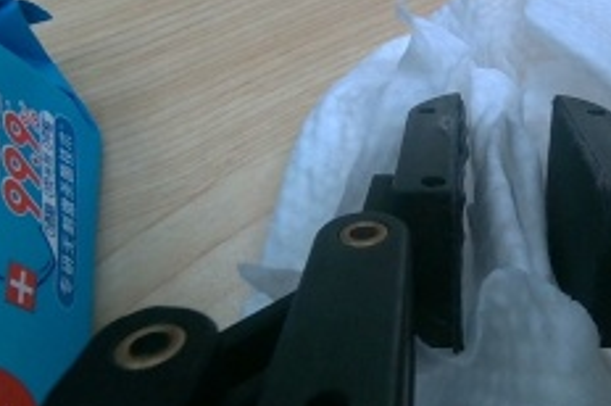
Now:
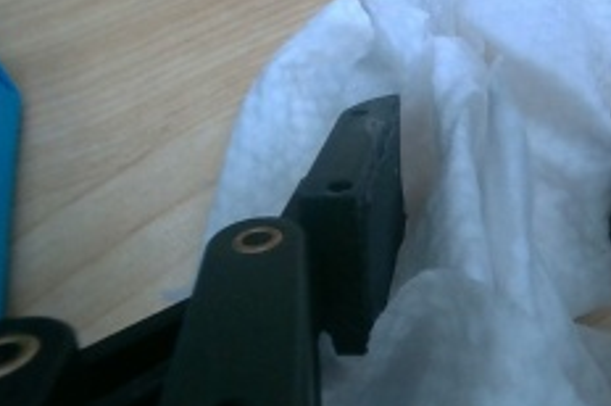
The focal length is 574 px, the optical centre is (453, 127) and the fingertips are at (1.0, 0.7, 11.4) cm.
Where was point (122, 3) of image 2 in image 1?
[187, 52]
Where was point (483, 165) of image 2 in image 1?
[511, 180]
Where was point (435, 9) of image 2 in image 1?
[472, 45]
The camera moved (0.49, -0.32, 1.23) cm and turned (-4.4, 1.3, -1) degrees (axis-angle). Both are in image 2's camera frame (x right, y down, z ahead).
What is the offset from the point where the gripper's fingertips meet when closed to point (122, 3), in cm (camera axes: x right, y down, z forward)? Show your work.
Same point in image 1: (187, 52)
Lens distortion: small
Corrected for the turn = (187, 52) rotated by (4.4, -1.3, 1) degrees = (169, 1)
Disparity in x = 169 - 122 = 47 px
Pixels from centre = 169 - 453 = -284 px
Depth = (focal length * move right - pixels from centre * move ahead) / disparity = (574 * 0.49 - (-284) * 1.23) / 47 = (281.26 - (-349.32)) / 47 = 630.58 / 47 = 13.4 cm
Right of the camera = (x - centre x) * depth / focal length = (122 - 453) * 13.4 / 574 = -7.7 cm
Down from the camera = (y - centre y) * depth / focal length = (3 - 127) * 13.4 / 574 = -2.9 cm
Offset = (right, down, depth) - fingertips = (-7.7, -2.9, 13.4) - (1.0, 0.7, 11.4) = (-8.7, -3.6, 2.0) cm
Between the fingers? no
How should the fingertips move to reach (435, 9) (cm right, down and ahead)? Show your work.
Same point in image 1: (472, 45)
Lens distortion: small
Corrected for the turn = (472, 45) rotated by (4.4, -1.3, 1) degrees = (461, 0)
Disparity in x = 461 - 435 = 26 px
Pixels from centre = 461 - 453 = 8 px
Depth = (focal length * move right - pixels from centre * move ahead) / disparity = (574 * 0.49 - 8 * 1.23) / 26 = (281.26 - 9.84) / 26 = 271.42 / 26 = 10.4 cm
Right of the camera = (x - centre x) * depth / focal length = (435 - 453) * 10.4 / 574 = -0.3 cm
Down from the camera = (y - centre y) * depth / focal length = (9 - 127) * 10.4 / 574 = -2.1 cm
Offset = (right, down, depth) - fingertips = (-0.3, -2.1, 10.4) - (1.0, 0.7, 11.4) = (-1.3, -2.8, -1.0) cm
Between the fingers? no
